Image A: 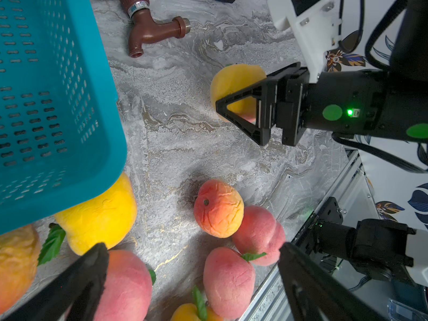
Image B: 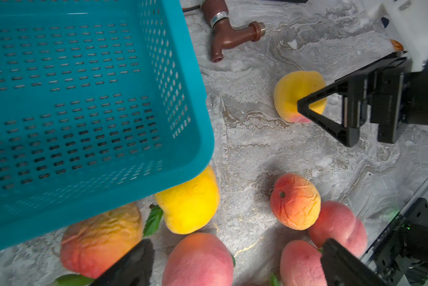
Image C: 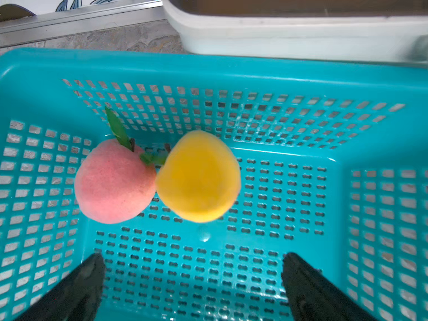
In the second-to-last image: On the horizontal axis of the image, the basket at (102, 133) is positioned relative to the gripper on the left.
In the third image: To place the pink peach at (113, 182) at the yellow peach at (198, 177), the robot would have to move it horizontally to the right in the image.
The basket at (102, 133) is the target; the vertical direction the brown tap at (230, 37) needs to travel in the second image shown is down.
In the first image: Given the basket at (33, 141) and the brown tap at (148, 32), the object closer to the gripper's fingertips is the basket.
